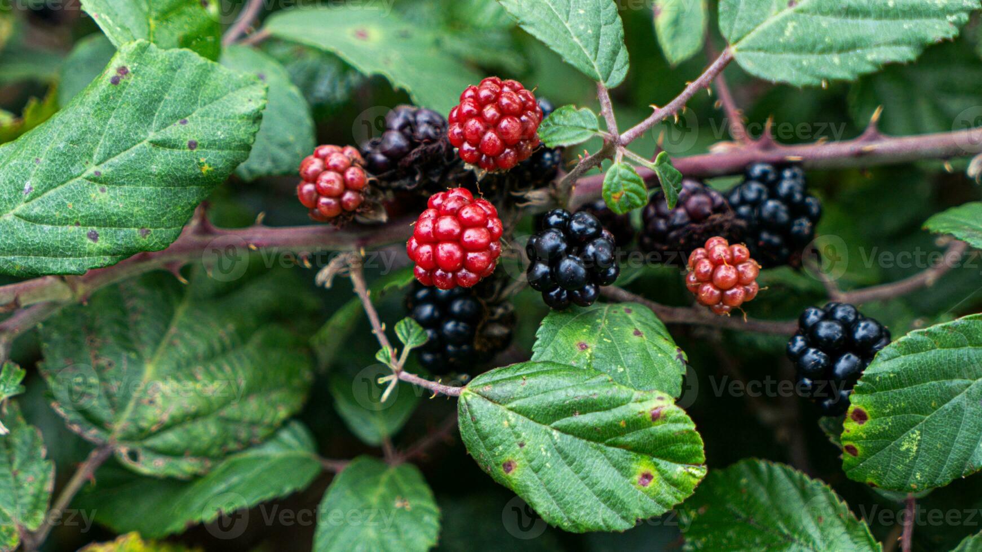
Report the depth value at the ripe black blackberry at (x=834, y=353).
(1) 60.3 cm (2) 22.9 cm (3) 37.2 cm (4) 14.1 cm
(4) 14.1 cm
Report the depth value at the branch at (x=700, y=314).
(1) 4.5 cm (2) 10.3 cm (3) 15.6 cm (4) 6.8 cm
(3) 15.6 cm
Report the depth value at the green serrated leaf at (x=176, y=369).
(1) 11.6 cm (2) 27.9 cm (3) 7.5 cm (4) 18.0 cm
(4) 18.0 cm
